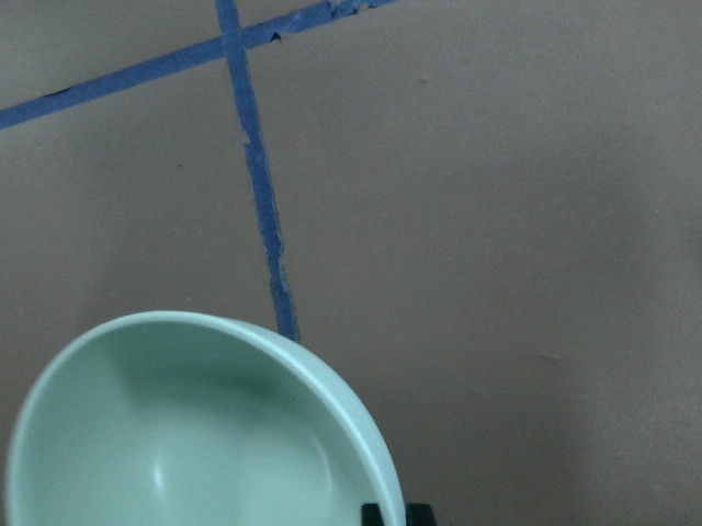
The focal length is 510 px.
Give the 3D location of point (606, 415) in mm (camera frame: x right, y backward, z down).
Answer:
(100, -200, 61)

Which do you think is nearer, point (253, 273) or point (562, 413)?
point (562, 413)

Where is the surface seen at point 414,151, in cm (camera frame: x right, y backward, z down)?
(2.6, -21.6, -4.7)

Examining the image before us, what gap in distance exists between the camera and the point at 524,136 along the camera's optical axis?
206 mm

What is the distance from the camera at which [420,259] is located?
216mm

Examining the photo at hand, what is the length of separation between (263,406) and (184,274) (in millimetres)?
80

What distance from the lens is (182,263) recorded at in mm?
240

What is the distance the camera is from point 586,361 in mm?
201

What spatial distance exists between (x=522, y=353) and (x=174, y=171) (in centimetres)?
17.7

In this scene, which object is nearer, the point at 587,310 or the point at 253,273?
the point at 587,310

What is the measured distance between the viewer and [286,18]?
22.8cm

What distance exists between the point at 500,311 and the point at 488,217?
0.039 metres

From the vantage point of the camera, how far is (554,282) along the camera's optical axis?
0.669ft

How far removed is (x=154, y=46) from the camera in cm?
24.3

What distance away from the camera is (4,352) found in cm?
26.2

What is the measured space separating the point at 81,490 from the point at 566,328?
0.644 feet

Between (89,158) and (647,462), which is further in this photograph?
(89,158)

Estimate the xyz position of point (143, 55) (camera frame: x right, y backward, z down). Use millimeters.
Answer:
(-101, -245, -100)

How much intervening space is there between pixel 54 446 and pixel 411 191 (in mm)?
169

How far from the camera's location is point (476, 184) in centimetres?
21.1

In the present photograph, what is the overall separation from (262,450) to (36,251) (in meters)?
0.161
